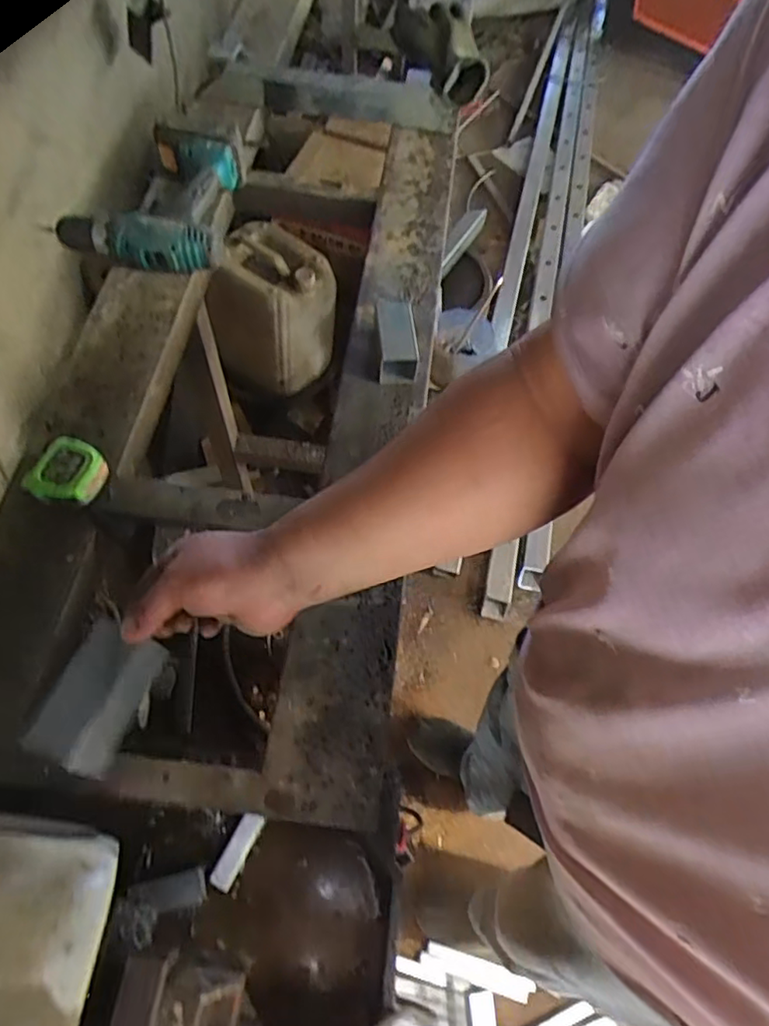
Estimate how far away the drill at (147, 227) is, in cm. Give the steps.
Edge pixels: (53, 233), (224, 233)
True size ~ 20.6 cm
Size in pixels = 224 - 53 = 171 px
Focal length ~ 610 px
Distance = focal length * true size / size in pixels = 610 * 20.6 / 171 = 73.5 cm
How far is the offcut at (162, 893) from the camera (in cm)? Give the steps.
Edge pixels: (127, 899), (205, 878)
True size ~ 7.7 cm
Size in pixels = sqrt((205 - 127)**2 + (899 - 878)**2) = 81 px
Distance = focal length * true size / size in pixels = 610 * 7.7 / 81 = 58.0 cm
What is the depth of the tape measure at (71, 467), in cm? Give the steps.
Edge pixels: (86, 442), (41, 501)
True size ~ 6.9 cm
Size in pixels = sqrt((86 - 41)**2 + (501 - 442)**2) = 74 px
Distance = focal length * true size / size in pixels = 610 * 6.9 / 74 = 56.9 cm
